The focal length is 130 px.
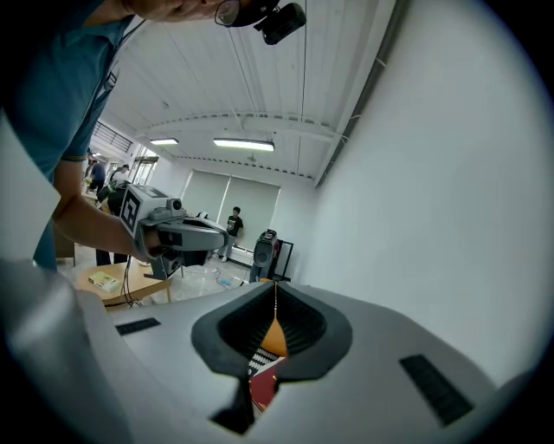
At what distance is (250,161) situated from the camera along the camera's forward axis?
10.774ft

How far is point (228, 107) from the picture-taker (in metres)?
1.529

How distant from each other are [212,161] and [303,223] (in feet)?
11.205

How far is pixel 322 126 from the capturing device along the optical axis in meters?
1.484

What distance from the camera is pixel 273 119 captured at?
5.350ft

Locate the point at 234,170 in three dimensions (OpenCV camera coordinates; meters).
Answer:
(-1.309, -1.498, 3.649)

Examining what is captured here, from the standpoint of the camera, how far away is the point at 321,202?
262.0cm

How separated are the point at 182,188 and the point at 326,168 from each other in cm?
446.4

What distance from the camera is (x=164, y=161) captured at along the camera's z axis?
4022 millimetres

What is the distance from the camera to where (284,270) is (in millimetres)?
3025

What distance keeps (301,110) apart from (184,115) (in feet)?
7.032

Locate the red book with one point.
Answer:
[264,385]

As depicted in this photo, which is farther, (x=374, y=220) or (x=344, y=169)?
(x=344, y=169)

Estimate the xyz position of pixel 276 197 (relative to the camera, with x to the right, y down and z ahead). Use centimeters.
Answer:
(-4.3, -64.4, 355.7)

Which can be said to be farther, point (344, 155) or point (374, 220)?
point (344, 155)

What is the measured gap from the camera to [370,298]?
48.8 cm

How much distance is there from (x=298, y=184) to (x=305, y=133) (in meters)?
1.833

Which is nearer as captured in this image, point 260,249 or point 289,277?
point 260,249
